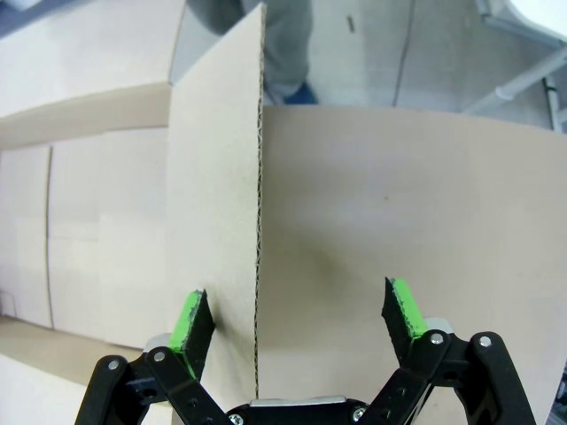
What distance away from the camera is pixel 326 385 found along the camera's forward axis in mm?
314

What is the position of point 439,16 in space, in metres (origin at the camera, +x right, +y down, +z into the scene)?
(0.719, -0.940, 1.160)

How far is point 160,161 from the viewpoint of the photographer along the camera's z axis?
32.2cm

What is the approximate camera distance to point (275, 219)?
0.319m

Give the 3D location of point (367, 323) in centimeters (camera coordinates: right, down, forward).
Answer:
(8.5, 10.6, 31.3)

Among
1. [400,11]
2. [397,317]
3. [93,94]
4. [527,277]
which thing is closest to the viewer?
[397,317]

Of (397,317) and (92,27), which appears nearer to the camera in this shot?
(397,317)

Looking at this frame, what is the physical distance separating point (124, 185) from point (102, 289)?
0.123 metres

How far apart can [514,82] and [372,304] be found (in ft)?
2.651

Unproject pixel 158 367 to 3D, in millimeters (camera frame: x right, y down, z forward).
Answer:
(-40, 47, 91)

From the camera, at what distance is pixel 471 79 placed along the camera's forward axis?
1151 mm

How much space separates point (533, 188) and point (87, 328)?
0.566m

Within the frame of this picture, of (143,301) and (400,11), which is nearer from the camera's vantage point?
(143,301)

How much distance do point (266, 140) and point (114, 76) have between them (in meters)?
0.160

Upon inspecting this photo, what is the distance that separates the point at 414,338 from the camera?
3.95 inches

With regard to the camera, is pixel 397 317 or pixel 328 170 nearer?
pixel 397 317

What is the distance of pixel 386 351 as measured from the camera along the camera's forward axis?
1.019 ft

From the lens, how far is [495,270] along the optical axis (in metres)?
0.304

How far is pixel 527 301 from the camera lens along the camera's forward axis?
30.0cm

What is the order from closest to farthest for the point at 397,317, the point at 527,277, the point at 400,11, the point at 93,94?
1. the point at 397,317
2. the point at 93,94
3. the point at 527,277
4. the point at 400,11

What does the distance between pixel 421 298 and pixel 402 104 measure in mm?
1068

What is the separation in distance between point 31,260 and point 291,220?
35.0 cm

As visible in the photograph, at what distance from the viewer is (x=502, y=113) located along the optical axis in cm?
112.3
